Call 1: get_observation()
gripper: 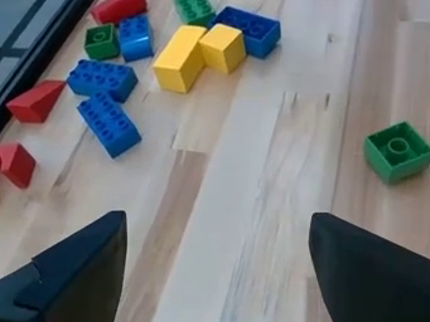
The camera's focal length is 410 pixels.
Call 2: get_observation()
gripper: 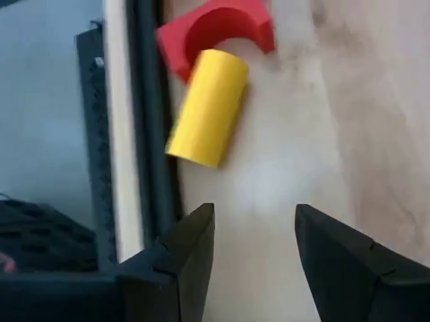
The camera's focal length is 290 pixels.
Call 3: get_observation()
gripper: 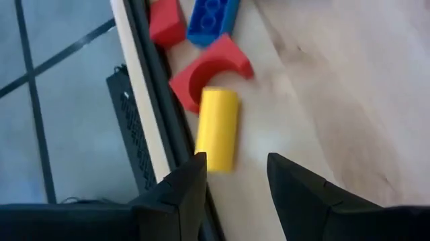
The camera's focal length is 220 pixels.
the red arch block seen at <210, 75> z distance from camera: 18.9 centimeters.
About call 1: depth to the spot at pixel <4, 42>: 207.7 centimeters.
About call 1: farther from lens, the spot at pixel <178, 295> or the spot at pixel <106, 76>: The spot at pixel <106, 76>.
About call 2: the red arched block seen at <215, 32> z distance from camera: 17.7 centimeters.
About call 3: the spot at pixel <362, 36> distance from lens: 16.2 centimeters.
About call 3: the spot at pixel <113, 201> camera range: 122.8 centimeters.
